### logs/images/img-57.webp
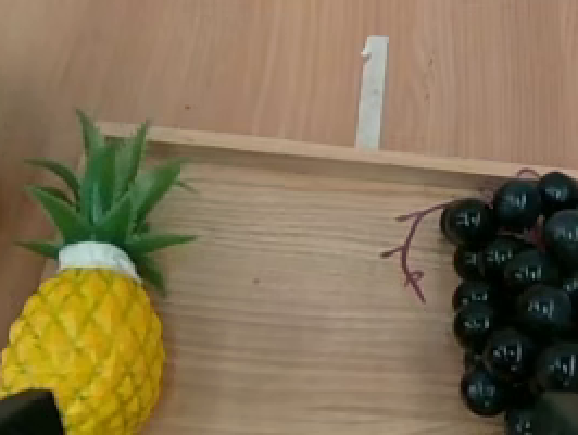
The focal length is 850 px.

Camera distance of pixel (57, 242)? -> The z-distance from the camera to pixel (57, 242) is 35.1 centimetres.
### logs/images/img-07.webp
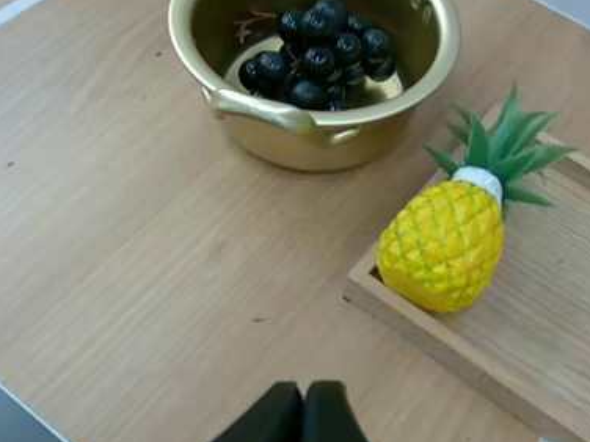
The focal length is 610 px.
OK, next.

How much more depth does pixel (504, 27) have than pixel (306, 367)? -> The front-to-back separation from pixel (306, 367) back to pixel (504, 27) is 14.3 centimetres.
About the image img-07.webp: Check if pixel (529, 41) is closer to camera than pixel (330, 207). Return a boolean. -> False
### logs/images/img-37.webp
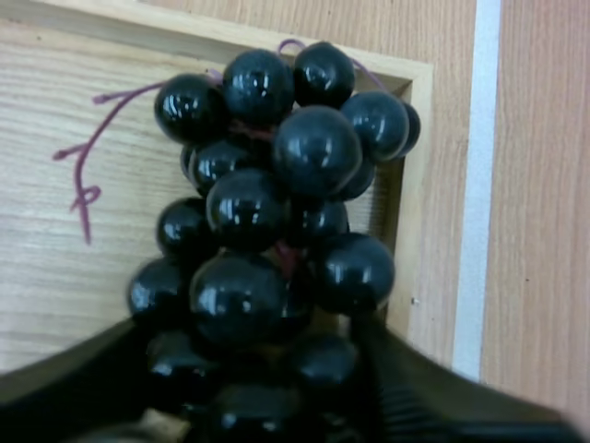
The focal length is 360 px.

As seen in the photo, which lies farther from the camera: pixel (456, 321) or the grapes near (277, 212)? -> Comparing how far pixel (456, 321) and the grapes near (277, 212) are from the camera, the farther is pixel (456, 321).
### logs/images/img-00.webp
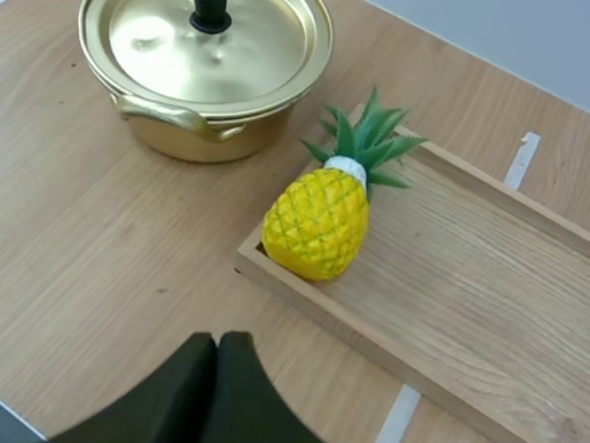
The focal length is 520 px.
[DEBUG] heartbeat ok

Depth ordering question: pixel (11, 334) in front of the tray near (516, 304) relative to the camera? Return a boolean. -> True
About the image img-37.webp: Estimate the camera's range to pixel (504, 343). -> In camera coordinates, pixel (504, 343) has a depth of 14.7 centimetres.
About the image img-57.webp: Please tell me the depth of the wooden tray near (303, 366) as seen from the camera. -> The wooden tray near (303, 366) lies at roughly 36.4 centimetres from the camera.
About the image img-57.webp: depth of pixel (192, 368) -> The range from the camera to pixel (192, 368) is 36.6 centimetres.
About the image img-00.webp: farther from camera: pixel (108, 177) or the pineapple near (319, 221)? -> Between pixel (108, 177) and the pineapple near (319, 221), the greater distance from the camera belongs to pixel (108, 177).
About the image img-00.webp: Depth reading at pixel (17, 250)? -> The depth of pixel (17, 250) is 32.4 centimetres.
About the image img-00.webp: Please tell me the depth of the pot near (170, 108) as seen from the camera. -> The camera sees the pot near (170, 108) at a depth of 28.0 centimetres.
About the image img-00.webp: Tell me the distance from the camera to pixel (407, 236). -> Seen from the camera, pixel (407, 236) lies at a depth of 36.1 centimetres.
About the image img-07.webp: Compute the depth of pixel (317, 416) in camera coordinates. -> Pixel (317, 416) has a depth from the camera of 9.9 centimetres.
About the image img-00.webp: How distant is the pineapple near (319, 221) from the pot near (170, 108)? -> The pot near (170, 108) and the pineapple near (319, 221) are 10.2 centimetres apart.
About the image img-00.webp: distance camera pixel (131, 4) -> Pixel (131, 4) lies at roughly 35.4 centimetres from the camera.
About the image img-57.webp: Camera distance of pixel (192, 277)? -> Pixel (192, 277) sits 38.7 centimetres from the camera.
